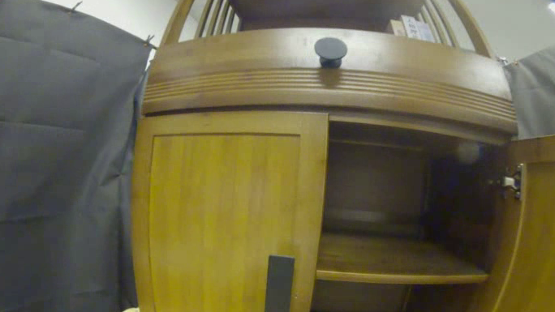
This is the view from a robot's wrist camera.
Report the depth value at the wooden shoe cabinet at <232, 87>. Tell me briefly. Depth: 350 mm.
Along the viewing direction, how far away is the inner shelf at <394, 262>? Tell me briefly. Roughly 328 mm from the viewpoint.
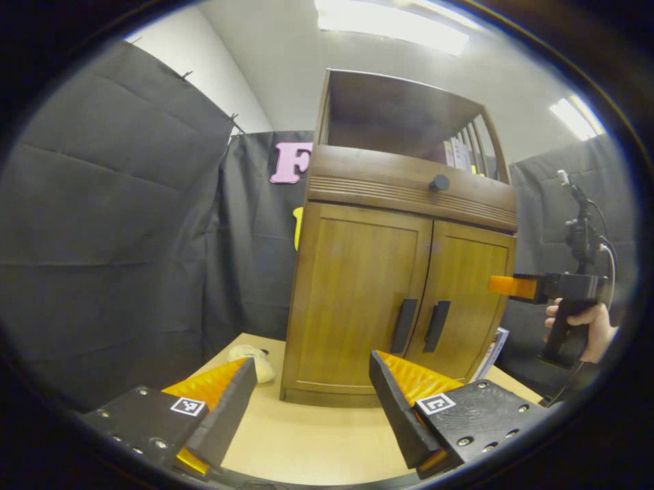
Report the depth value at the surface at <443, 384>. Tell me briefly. Depth: 83 mm.
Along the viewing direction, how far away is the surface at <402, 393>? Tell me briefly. Roughly 82 mm from the viewpoint.
